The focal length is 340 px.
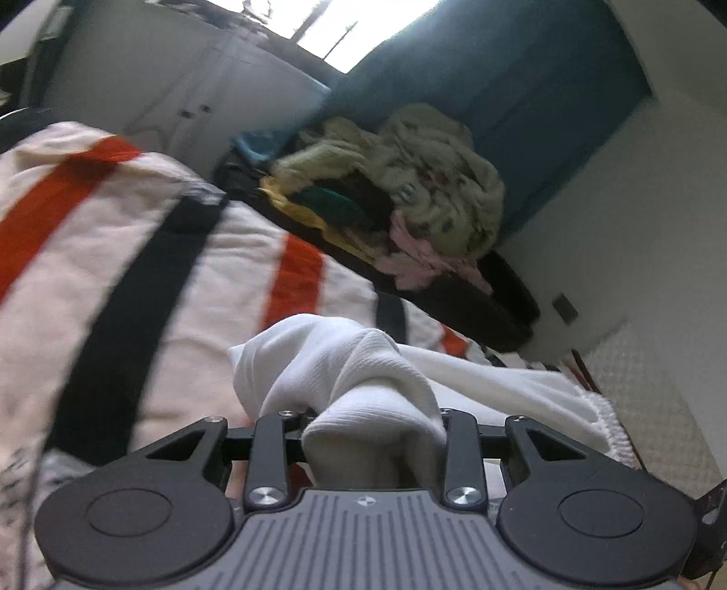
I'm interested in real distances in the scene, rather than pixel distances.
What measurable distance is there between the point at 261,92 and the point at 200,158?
421 millimetres

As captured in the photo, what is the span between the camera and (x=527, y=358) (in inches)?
64.91

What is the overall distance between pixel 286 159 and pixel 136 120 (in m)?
0.794

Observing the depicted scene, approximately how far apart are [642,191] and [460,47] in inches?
48.74

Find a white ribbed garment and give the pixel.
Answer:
(336, 363)

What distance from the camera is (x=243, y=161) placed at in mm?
1184

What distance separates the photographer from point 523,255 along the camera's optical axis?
1.909 m

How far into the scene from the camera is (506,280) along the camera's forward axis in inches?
71.79

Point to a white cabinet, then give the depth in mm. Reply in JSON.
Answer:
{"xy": [205, 91], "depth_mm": 1133}

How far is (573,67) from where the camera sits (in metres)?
1.263

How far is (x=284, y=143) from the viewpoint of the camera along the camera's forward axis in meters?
1.316

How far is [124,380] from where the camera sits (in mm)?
259

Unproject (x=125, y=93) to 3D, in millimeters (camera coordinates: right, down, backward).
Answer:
(-1143, -1038, -1005)

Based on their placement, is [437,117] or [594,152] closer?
[437,117]

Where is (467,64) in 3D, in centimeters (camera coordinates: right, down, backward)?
(48.9, -122.9, -126.8)

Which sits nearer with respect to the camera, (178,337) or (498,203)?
(178,337)

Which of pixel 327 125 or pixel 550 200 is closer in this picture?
pixel 327 125

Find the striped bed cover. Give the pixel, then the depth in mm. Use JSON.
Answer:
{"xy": [136, 272], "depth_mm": 347}

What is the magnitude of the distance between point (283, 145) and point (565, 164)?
165.3 cm

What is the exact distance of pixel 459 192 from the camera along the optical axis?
132.9 cm
